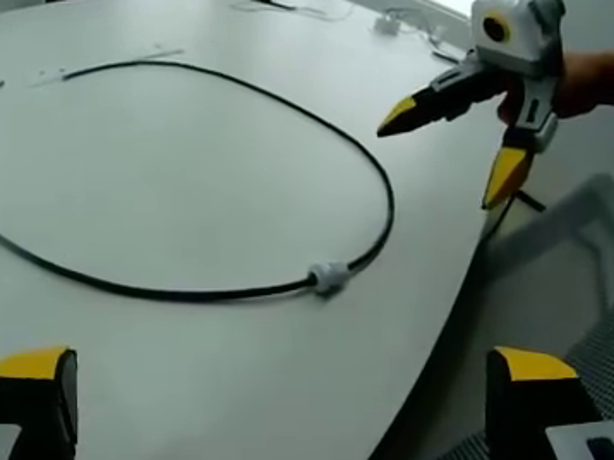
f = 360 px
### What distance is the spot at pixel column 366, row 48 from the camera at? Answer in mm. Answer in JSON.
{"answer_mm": 945}

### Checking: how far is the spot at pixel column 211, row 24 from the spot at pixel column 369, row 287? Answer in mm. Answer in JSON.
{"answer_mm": 771}

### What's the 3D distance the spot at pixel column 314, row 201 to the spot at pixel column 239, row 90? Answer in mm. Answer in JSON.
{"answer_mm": 256}

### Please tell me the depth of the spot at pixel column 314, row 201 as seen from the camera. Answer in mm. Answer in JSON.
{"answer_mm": 362}

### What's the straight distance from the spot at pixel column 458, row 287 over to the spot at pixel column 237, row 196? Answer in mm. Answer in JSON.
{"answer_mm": 229}

